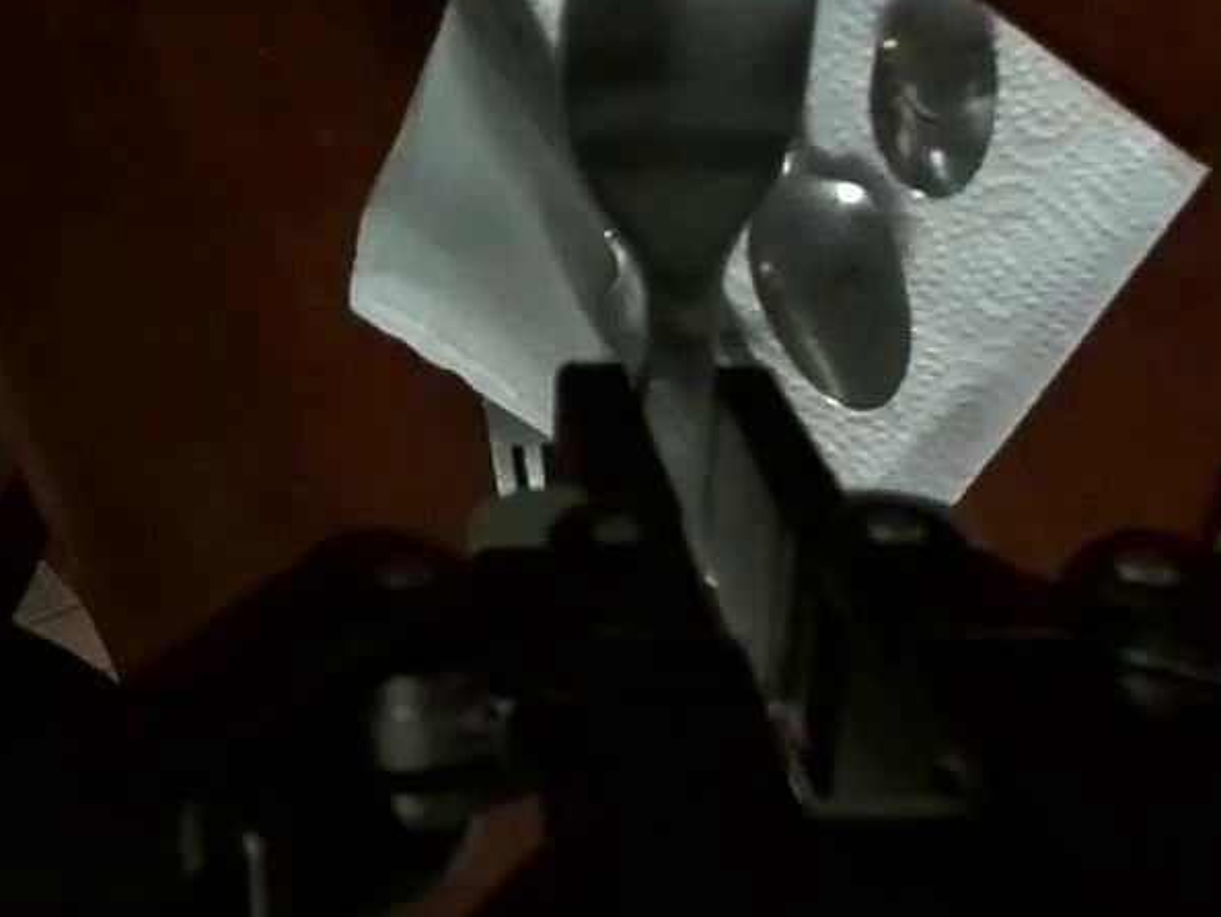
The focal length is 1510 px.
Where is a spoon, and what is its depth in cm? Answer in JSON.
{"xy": [825, 255], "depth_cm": 33.2}
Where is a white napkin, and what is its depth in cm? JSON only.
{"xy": [1024, 249], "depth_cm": 34.4}
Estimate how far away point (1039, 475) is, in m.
0.362
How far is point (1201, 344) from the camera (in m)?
0.356
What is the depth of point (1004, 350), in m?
0.349
